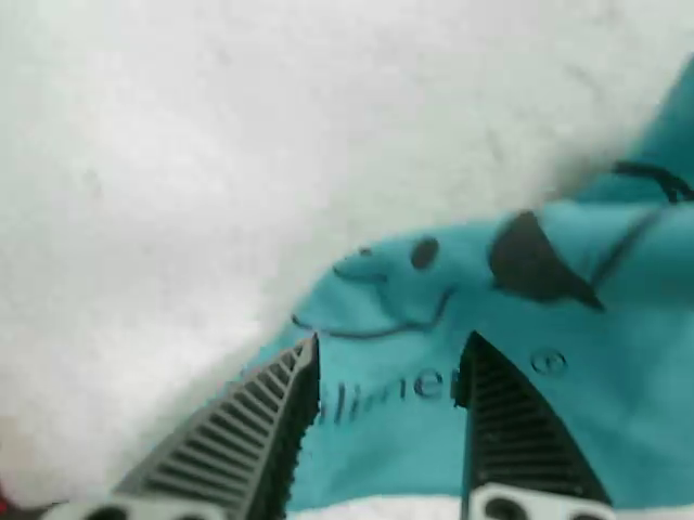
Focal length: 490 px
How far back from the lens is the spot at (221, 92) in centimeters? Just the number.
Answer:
17.3
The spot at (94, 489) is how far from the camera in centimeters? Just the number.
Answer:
22.4
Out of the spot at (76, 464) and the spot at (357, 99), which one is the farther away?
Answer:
spot at (76, 464)
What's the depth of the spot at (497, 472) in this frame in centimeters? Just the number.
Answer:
8.4
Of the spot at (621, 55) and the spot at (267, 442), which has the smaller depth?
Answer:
spot at (267, 442)
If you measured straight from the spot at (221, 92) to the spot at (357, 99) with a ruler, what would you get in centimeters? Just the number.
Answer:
4.8
